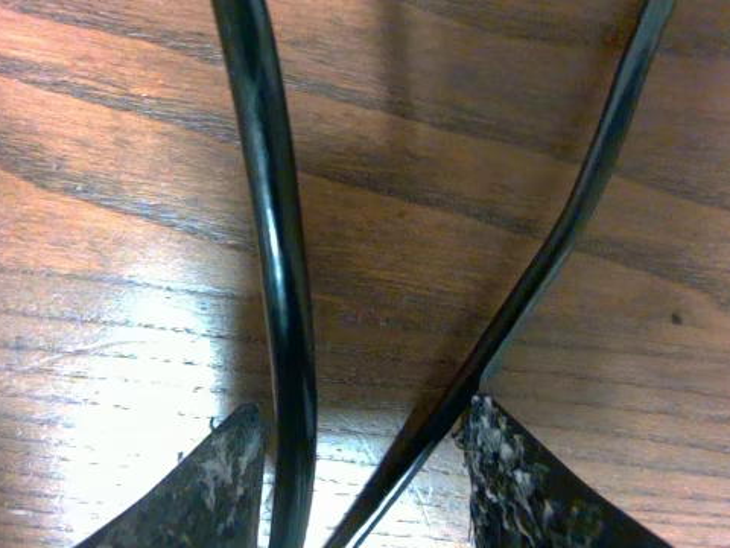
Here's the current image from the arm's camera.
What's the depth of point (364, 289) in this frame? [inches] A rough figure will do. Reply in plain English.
The range from the camera to point (364, 289) is 4 in.
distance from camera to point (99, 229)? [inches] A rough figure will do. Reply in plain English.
From the viewpoint of this photo, point (99, 229) is 4 in away.
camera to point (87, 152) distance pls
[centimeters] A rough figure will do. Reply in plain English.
From the lens, point (87, 152) is about 9 cm away.
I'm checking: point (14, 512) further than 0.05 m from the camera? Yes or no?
Yes
